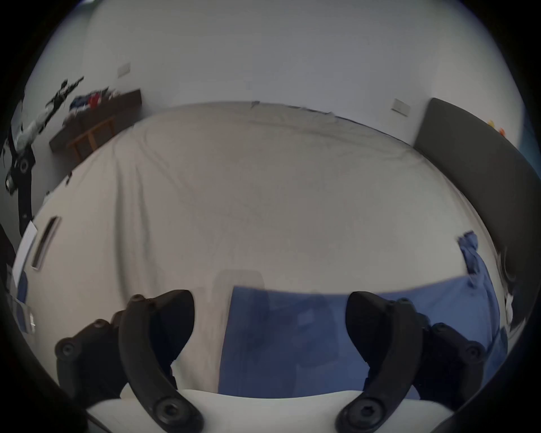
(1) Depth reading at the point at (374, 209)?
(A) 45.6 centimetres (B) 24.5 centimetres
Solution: (B)
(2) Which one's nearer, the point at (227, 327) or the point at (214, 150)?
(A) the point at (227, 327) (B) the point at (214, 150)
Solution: (A)
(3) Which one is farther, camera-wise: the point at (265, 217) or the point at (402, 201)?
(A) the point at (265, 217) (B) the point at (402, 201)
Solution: (B)
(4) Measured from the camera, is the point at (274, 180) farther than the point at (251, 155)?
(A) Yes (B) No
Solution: (B)
